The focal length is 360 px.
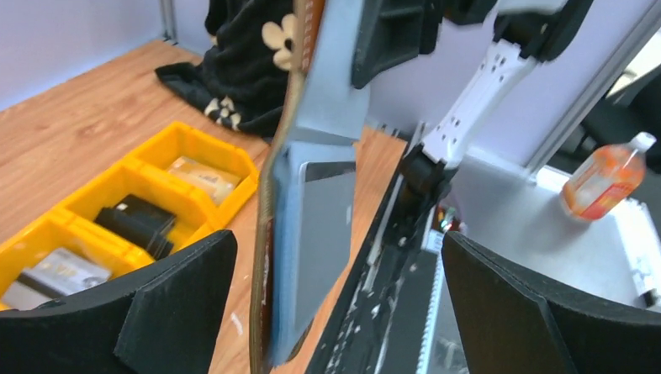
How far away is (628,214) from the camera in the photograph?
32.93 inches

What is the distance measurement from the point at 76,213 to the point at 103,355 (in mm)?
527

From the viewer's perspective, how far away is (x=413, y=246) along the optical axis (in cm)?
64.2

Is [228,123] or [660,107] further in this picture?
[660,107]

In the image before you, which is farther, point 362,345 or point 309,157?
point 362,345

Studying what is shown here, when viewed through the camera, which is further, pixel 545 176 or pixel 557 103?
pixel 545 176

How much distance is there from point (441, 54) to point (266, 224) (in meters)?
0.806

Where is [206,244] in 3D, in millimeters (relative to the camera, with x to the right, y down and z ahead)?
(-40, 19, 118)

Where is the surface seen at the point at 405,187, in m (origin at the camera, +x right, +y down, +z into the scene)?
(0.137, 0.002, 0.658)

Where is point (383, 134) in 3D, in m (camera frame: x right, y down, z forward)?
(0.125, -0.125, 0.860)

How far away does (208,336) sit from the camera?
119mm

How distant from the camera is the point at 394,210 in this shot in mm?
688

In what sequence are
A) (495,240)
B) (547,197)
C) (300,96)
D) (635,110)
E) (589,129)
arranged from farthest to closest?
1. (635,110)
2. (589,129)
3. (547,197)
4. (495,240)
5. (300,96)

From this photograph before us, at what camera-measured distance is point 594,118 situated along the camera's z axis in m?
2.022

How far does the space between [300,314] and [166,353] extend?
0.129ft

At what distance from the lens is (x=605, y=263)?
2.327ft

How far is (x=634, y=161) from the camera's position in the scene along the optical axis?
68.8cm

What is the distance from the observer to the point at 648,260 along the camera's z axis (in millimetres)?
739

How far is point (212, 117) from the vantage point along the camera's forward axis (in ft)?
2.514

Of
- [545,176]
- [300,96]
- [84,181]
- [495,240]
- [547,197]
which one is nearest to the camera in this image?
[300,96]

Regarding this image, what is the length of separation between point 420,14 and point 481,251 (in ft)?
0.436

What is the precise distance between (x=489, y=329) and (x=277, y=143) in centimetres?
7.7

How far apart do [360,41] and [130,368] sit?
12.7 cm
